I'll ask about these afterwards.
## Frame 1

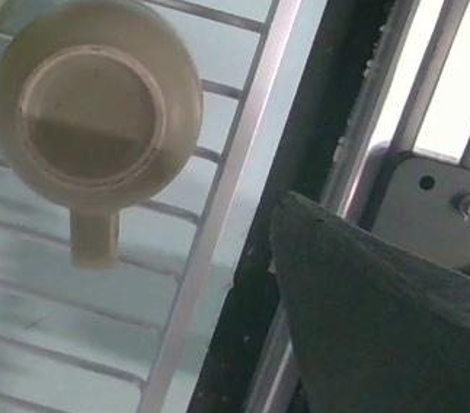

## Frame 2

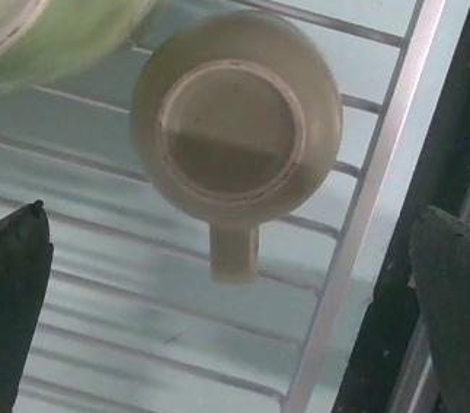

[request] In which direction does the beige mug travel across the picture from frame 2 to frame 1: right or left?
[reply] left
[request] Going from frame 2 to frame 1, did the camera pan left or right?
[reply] right
